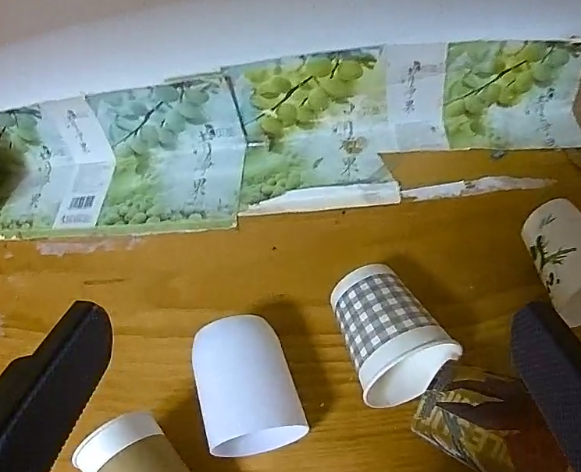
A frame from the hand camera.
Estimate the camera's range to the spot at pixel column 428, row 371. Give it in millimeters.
313 millimeters

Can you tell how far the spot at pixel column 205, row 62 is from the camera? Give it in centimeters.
42.3 centimeters

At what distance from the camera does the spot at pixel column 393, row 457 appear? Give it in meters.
0.304 meters

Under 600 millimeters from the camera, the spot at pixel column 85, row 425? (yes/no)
yes

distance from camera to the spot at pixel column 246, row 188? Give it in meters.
0.470 meters

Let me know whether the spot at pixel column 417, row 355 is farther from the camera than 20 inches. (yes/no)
no

